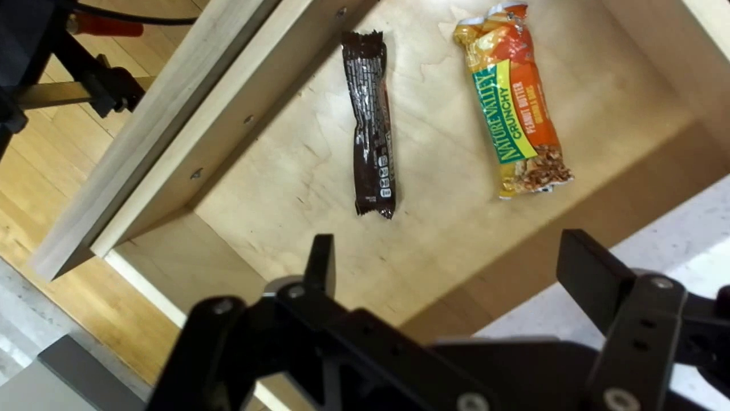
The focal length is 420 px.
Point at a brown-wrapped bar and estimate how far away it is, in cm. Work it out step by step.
Position in the image: (373, 125)
Edges: (363, 34), (375, 210)
Size in pixels = √((375 − 363)² + (210 − 34)²) = 176 px
True size ≈ 12.7 cm
Depth = focal length × true size ÷ size in pixels = 420 × 12.7 ÷ 176 = 30.3 cm
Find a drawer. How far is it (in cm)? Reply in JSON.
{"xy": [291, 177], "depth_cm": 35.0}
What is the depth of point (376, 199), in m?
0.317
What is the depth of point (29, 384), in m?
1.367
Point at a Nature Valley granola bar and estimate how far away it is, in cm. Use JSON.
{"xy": [516, 108], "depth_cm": 27.2}
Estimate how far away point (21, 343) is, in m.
1.594
